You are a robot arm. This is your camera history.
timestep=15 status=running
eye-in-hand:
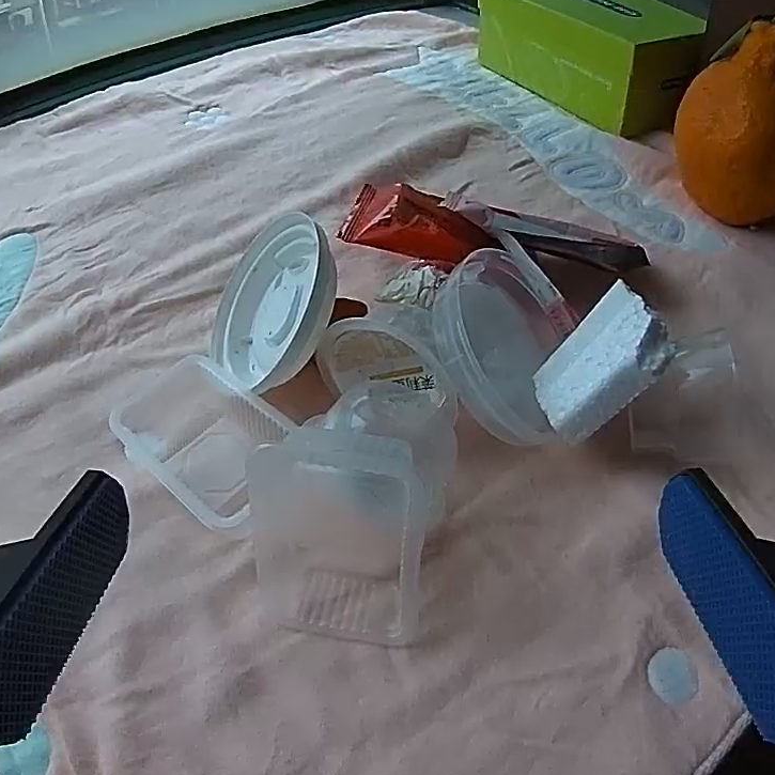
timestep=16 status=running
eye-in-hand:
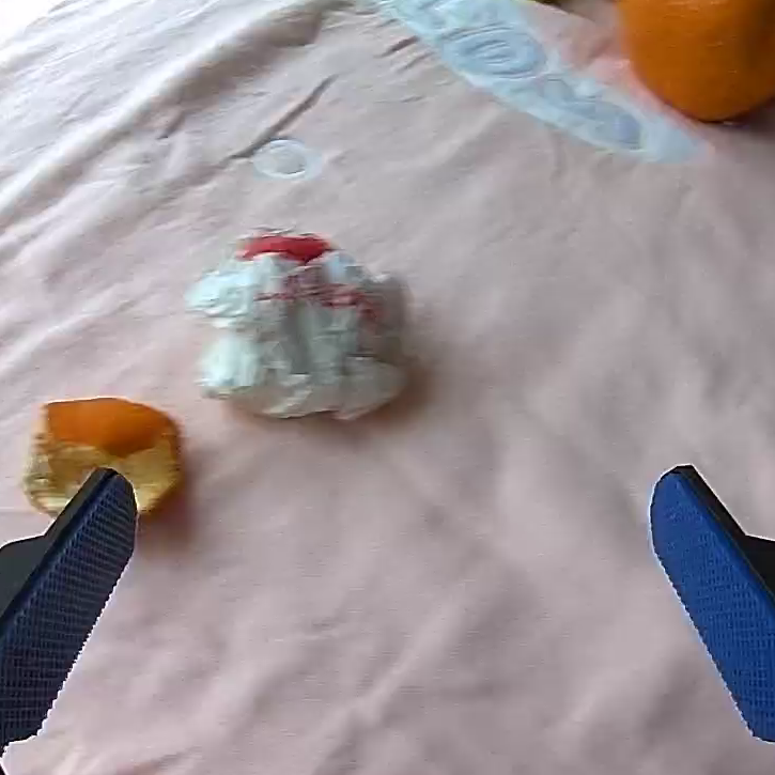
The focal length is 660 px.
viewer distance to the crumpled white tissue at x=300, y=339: 17.4 cm
